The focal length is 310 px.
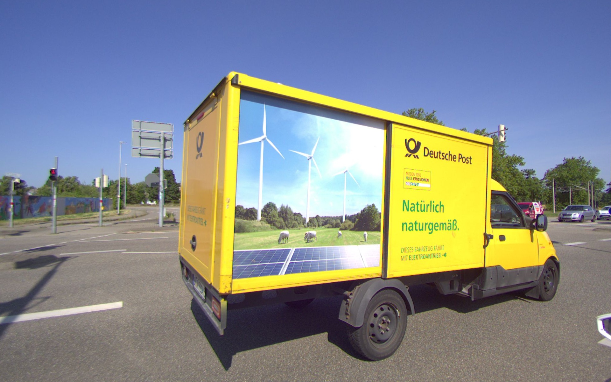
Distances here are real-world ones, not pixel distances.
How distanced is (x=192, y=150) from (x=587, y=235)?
1638cm

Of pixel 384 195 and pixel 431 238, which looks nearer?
pixel 384 195

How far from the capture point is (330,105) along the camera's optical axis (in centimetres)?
253

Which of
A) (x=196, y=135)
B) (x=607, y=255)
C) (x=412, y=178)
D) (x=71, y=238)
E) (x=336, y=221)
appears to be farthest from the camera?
(x=71, y=238)

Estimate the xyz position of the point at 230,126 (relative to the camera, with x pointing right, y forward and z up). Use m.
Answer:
(-0.54, 2.18, 0.45)

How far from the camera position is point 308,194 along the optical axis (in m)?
2.52

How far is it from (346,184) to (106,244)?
31.0 feet

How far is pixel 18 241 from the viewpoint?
10.5 m

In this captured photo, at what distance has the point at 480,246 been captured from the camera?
3826 mm

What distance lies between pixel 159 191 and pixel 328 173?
50.6 inches

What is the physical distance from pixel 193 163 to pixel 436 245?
2.52 m

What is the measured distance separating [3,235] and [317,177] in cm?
1662

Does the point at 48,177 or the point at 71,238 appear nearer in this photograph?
the point at 71,238

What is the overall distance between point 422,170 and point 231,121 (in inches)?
77.3

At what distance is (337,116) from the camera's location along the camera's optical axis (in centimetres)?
255

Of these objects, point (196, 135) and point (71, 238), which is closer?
point (196, 135)

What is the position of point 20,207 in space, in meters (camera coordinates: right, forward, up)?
(-27.26, 29.78, -1.33)

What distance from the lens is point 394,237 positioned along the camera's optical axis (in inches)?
116

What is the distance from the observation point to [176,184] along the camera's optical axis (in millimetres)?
2025

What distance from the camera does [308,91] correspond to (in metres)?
2.43

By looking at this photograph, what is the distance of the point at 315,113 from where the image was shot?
2544mm

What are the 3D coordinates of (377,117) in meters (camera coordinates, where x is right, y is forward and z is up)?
(0.63, 2.80, 0.65)

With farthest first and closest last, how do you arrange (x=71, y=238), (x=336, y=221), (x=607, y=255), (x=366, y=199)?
(x=71, y=238) > (x=607, y=255) > (x=366, y=199) > (x=336, y=221)
